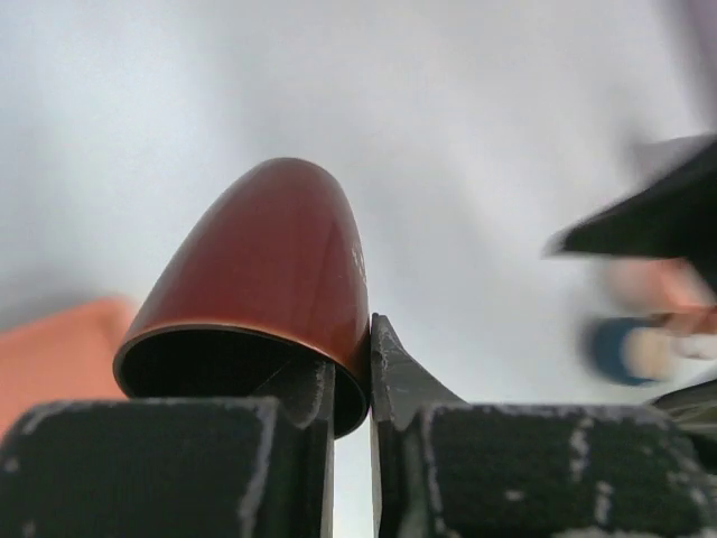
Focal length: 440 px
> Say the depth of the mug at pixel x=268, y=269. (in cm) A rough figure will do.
Approximately 11 cm.
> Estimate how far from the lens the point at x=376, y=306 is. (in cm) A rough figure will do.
Approximately 48 cm.
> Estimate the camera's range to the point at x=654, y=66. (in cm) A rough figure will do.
Approximately 68 cm.
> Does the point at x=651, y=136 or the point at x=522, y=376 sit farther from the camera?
The point at x=651, y=136.
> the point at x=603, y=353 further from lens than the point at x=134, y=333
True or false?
True.
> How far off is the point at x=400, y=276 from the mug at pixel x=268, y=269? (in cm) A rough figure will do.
Approximately 39 cm.
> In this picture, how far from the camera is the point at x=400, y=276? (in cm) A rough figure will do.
Approximately 49 cm.
